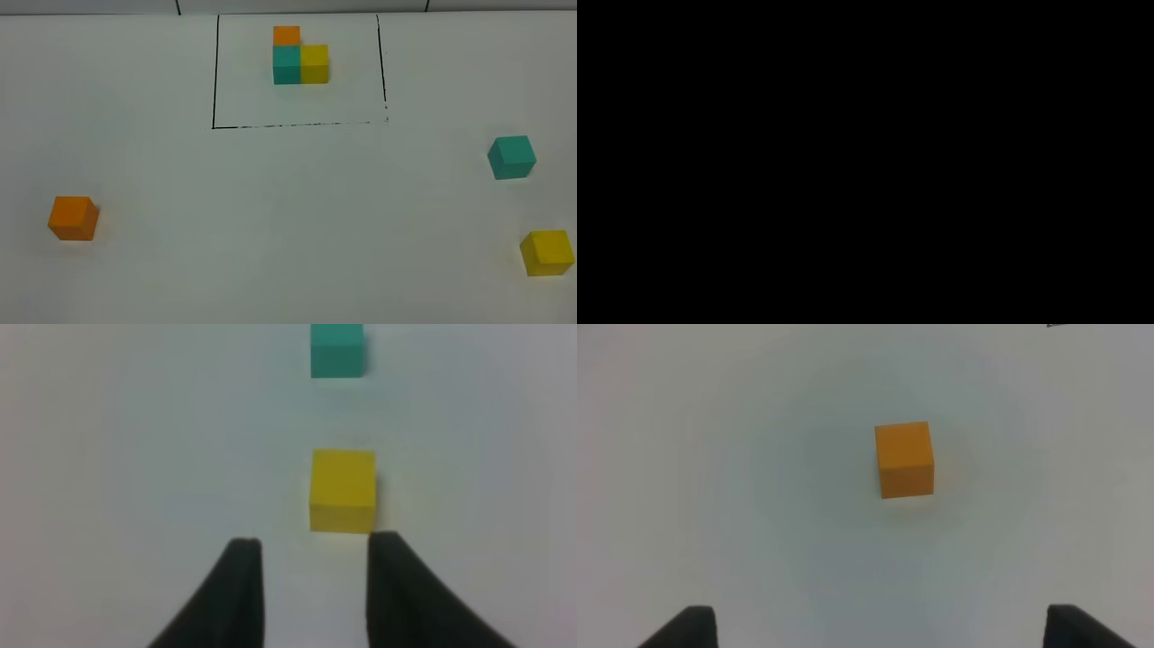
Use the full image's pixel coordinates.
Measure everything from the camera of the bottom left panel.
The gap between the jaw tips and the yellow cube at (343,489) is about 22 centimetres.
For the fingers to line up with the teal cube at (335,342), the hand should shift 3 centimetres right.
